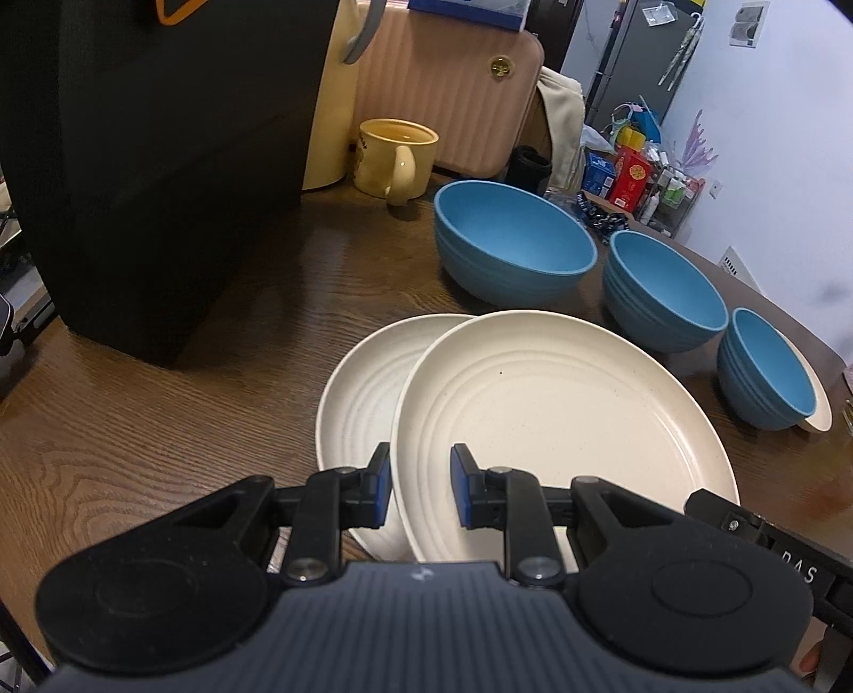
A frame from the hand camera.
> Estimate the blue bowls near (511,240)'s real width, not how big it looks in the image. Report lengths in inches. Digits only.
5.0
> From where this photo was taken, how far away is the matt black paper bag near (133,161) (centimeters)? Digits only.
14.5
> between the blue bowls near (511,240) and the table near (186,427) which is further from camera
blue bowls
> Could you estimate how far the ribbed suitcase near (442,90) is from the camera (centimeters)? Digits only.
44.2
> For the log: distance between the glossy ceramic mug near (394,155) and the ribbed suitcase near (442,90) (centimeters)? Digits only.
14.3
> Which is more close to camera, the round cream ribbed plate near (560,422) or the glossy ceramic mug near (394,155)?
round cream ribbed plate
